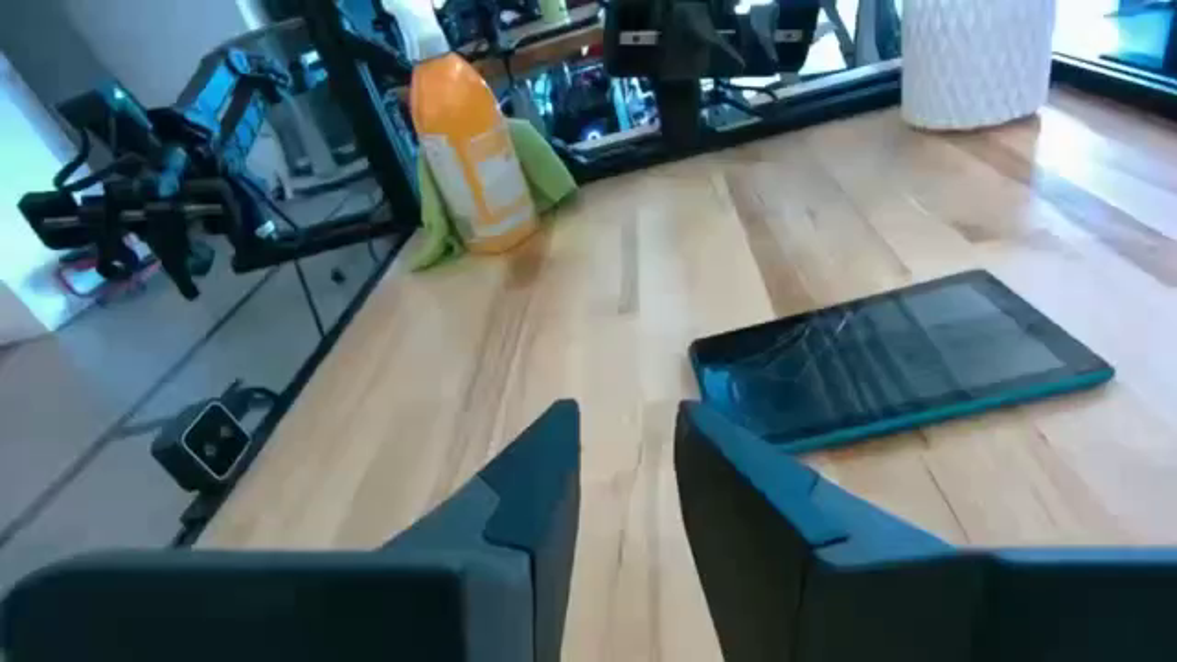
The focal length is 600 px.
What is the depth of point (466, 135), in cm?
56.2
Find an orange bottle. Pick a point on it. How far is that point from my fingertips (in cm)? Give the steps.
Where the fingertips would meet: pixel (646, 433), depth ≈ 10.9 cm
Orange bottle: pixel (460, 122), depth ≈ 55.9 cm
Forward = object depth - fingertip depth = 55.9 - 10.9 = 45.0 cm
Right of the fingertips ≈ -13.0 cm
Down from the fingertips ≈ -21.5 cm
Total distance = √(forward² + right² + down²) = √(45.0² + (-13.0)² + (-21.5)²) = 51.5 cm
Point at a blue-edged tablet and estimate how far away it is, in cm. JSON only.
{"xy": [938, 350], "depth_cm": 33.0}
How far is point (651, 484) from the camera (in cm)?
31.6
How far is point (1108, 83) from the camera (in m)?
0.533
